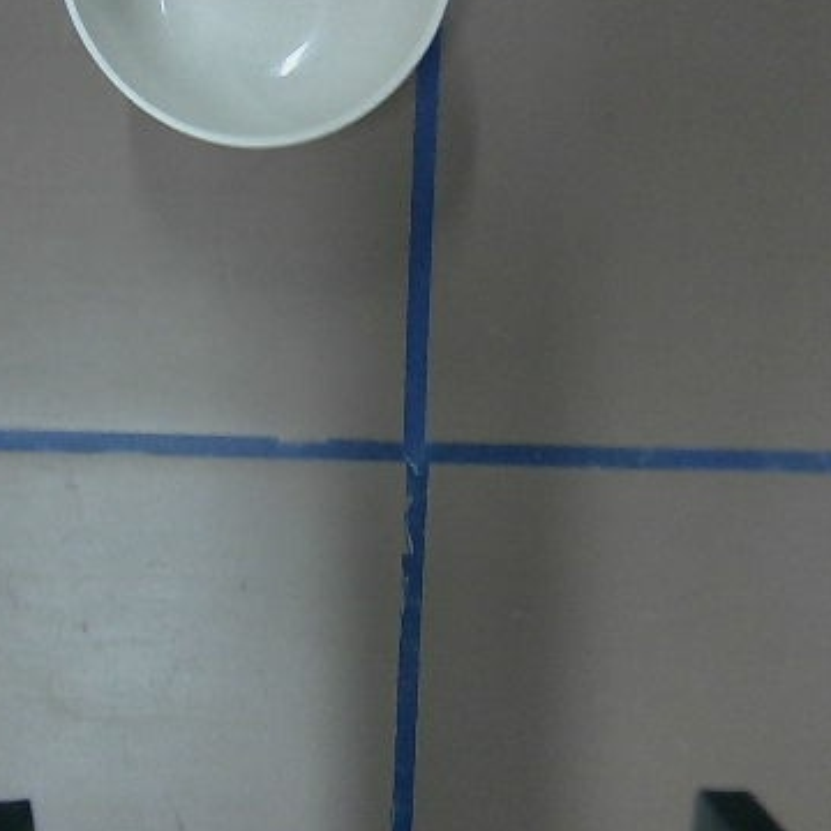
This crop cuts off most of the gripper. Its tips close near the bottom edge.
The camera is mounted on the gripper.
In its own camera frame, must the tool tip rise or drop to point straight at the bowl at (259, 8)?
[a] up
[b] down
[a]
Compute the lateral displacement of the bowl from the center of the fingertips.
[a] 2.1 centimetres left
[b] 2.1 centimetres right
[a]
